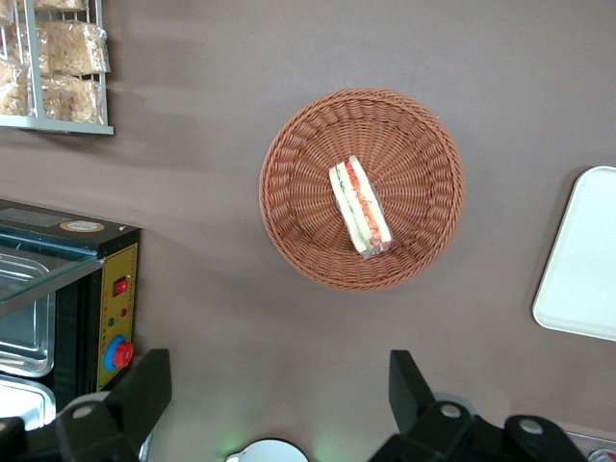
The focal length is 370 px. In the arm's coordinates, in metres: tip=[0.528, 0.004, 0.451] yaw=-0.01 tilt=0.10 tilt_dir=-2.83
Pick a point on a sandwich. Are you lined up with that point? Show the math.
Sandwich: at (356, 197)
Spot straight below the gripper: (328, 214)
Offset right in the picture ≈ 0.043 m
Offset up in the picture ≈ 0.033 m
Picture right, in the arm's axes = (cos(yaw), sin(yaw)) = (cos(-0.01), sin(-0.01)) = (1.000, -0.010)
Picture up, in the arm's axes = (-sin(yaw), cos(yaw)) = (0.010, 1.000)
Move = offset right * picture right + offset up * picture up = 0.043 * (1.000, -0.010) + 0.033 * (0.010, 1.000) = (0.043, 0.033) m
Target = tip + move = (0.528, 0.004) + (0.043, 0.033) = (0.571, 0.037) m
Distance to move = sqrt(0.043^2 + 0.033^2) = 0.054 m
Lined up (within 0.02 m)? 0.054 >= 0.02, so no
